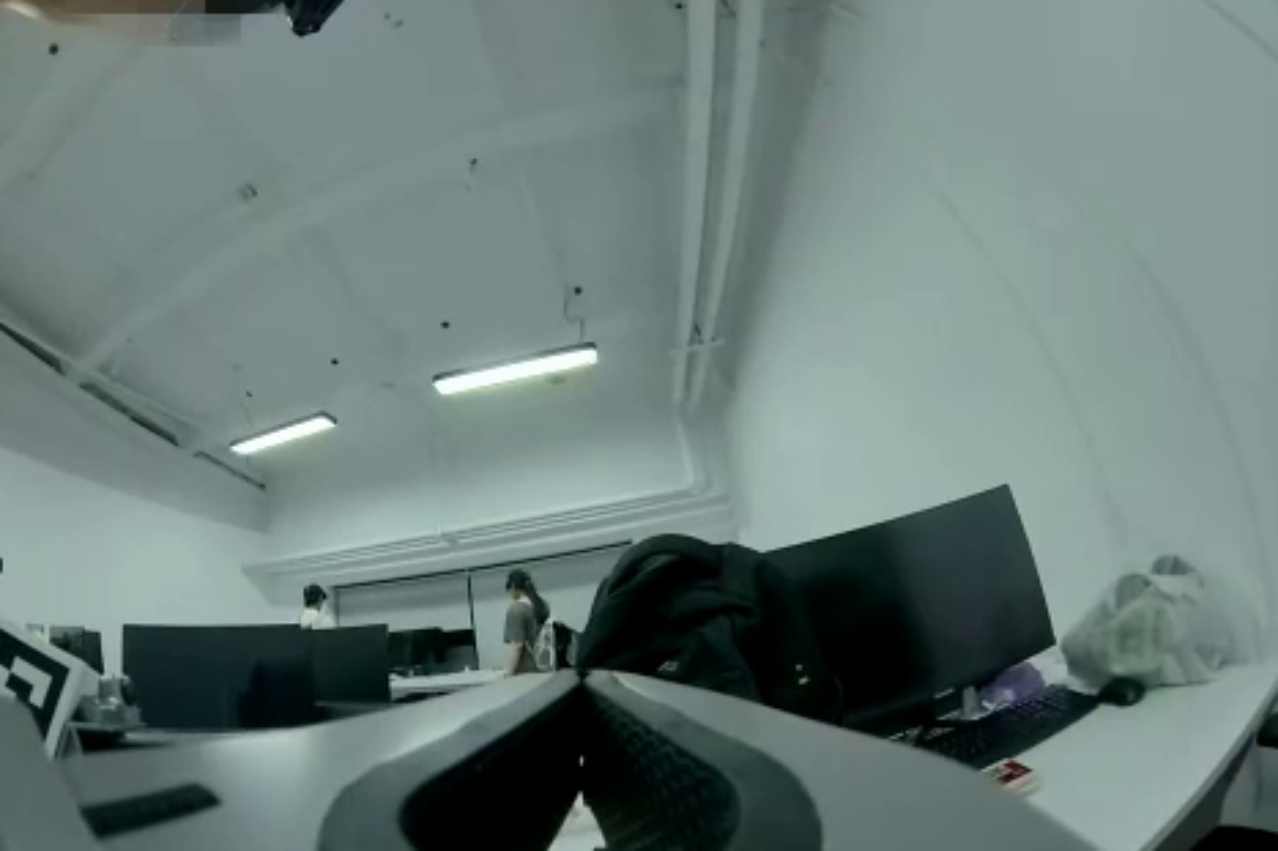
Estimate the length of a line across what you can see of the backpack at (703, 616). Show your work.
Real size ≈ 29.3 cm
Edge pixels: (597, 594), (814, 640)
Size in the image = √((814 - 597)² + (640 - 594)²) = 222 px
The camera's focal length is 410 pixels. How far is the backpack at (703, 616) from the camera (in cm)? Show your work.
Distance from the camera = focal length × real size / size in the image = 410 × 29.3 / 222 = 54.1 cm
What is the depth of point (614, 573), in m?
0.56
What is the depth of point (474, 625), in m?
3.86
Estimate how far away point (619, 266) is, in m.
2.69
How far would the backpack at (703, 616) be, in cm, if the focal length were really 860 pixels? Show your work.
Distance from the camera = focal length × real size / size in the image = 860 × 29.3 / 222 = 113.5 cm
